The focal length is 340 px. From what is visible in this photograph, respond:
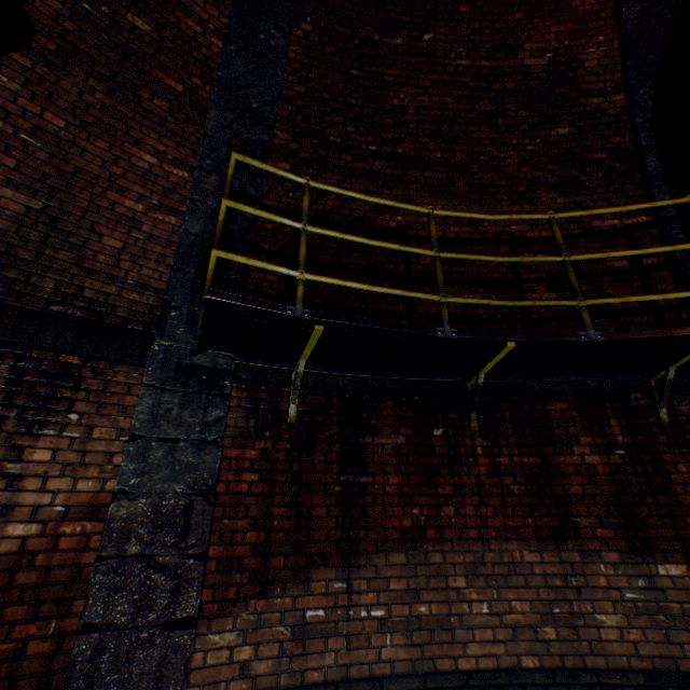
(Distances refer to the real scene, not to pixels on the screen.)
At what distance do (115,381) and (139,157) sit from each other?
2215mm

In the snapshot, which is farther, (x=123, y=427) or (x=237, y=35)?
(x=237, y=35)

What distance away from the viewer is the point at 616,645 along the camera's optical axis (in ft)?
9.27

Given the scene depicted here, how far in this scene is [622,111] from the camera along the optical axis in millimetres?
4301

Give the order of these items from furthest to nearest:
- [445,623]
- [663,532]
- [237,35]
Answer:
[237,35] → [663,532] → [445,623]

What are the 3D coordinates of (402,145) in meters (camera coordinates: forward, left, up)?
(4.48, -0.75, 2.60)

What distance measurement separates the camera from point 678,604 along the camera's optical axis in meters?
2.89

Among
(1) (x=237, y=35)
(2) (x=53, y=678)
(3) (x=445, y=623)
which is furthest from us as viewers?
(1) (x=237, y=35)

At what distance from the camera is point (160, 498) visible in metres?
2.49

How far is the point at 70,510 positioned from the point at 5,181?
263cm

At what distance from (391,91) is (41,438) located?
17.2ft

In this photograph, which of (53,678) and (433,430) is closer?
(53,678)

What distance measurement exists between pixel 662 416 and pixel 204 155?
5.31m

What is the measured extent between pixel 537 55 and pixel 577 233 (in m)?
2.41

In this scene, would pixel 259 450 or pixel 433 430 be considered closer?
pixel 259 450

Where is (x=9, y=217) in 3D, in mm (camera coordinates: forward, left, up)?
(2742, 2669, 1015)

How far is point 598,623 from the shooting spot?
289 centimetres

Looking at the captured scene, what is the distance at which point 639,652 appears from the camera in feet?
9.16

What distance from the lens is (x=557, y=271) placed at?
4.22 m

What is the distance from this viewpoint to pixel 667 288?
154 inches

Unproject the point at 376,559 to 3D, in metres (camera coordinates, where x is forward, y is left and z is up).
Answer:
(2.97, -0.27, -1.85)

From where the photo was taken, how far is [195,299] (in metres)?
3.17

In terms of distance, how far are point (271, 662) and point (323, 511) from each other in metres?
1.06
